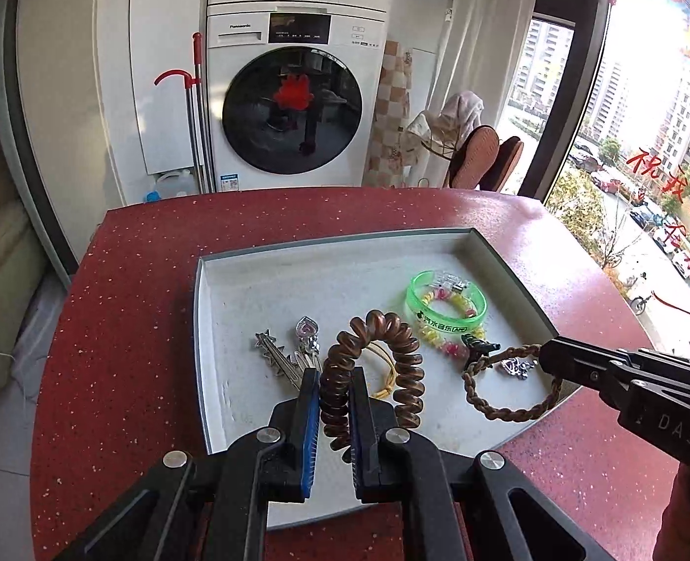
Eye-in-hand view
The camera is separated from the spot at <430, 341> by 24.4 cm.
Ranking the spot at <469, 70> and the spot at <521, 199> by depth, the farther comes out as the spot at <469, 70>.
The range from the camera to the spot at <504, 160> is 79.1 cm.
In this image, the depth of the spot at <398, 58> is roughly 93.7 cm.
